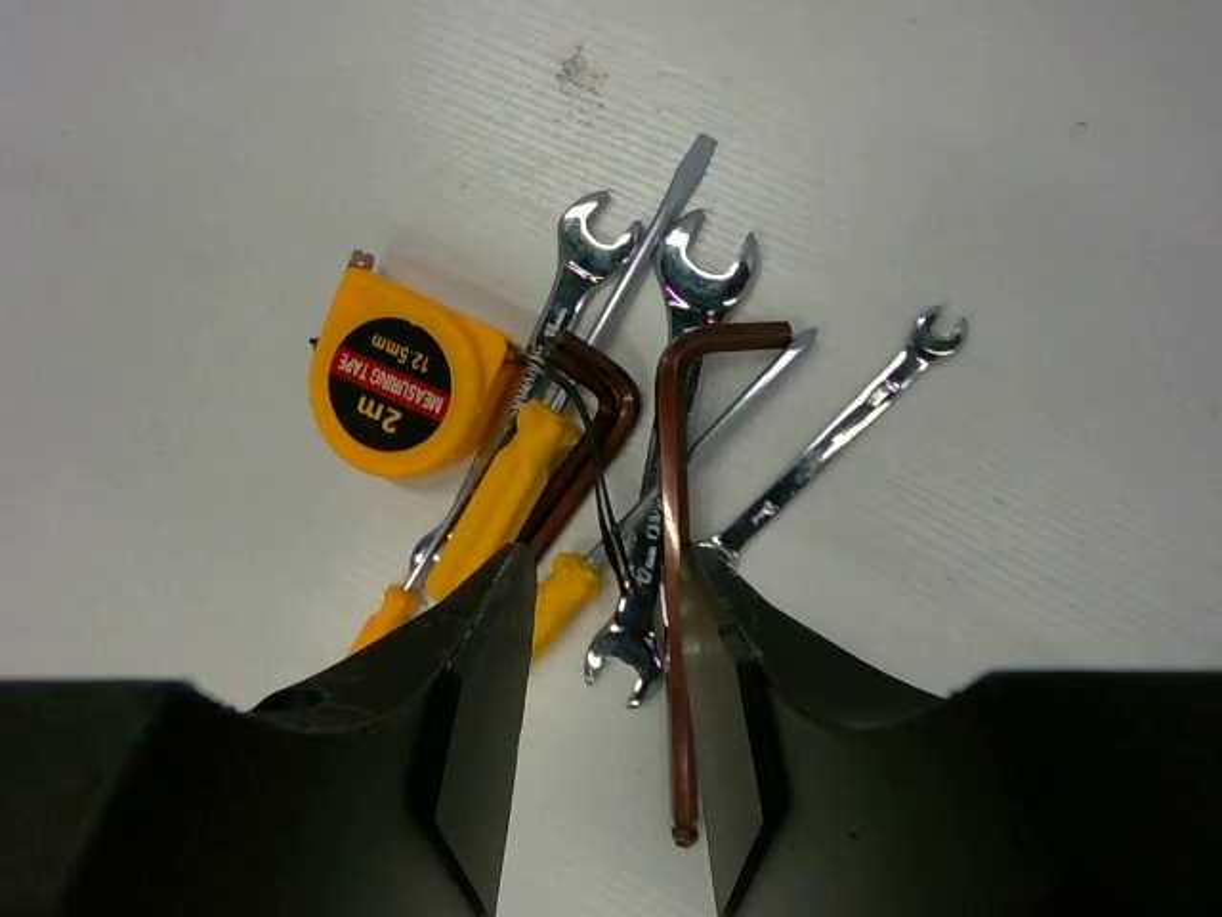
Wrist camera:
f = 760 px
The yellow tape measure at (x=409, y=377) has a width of 0.058 meters.
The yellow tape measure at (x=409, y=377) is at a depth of 0.221 meters.
